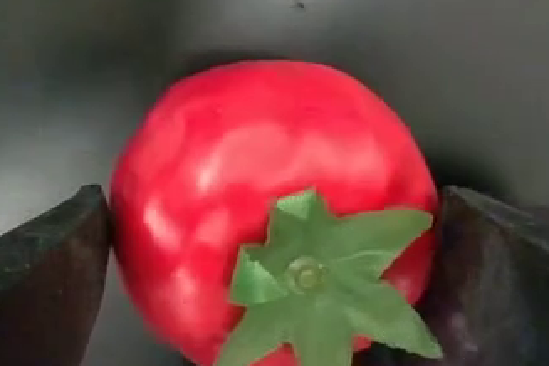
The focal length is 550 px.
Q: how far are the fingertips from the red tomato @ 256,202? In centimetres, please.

Approximately 1.7 centimetres.

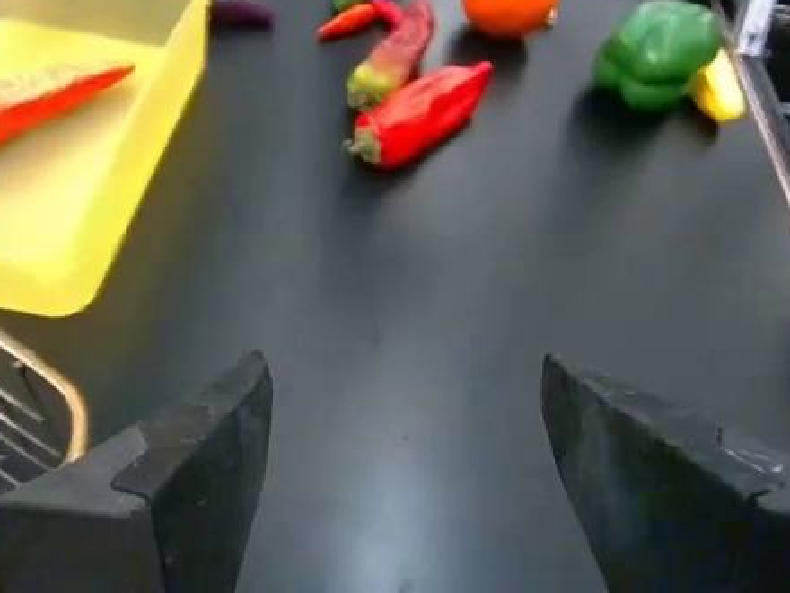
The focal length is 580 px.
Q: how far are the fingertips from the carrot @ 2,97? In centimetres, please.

Approximately 35.5 centimetres.

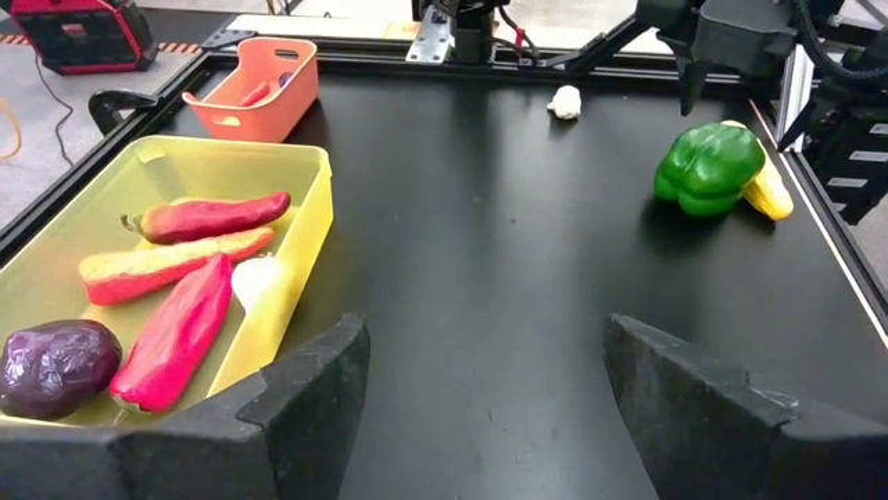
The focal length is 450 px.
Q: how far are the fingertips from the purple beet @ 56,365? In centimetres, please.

Approximately 30.3 centimetres.

